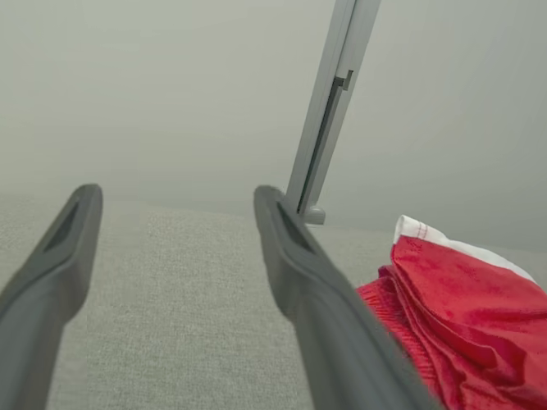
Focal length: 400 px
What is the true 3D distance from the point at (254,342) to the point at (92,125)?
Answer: 556 mm
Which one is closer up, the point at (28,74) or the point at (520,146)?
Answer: The point at (28,74)
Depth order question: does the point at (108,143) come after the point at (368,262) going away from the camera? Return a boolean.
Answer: True
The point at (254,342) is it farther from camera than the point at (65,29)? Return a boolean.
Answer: False
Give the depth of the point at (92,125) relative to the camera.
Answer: 688 mm
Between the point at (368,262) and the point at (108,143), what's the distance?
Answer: 511 mm
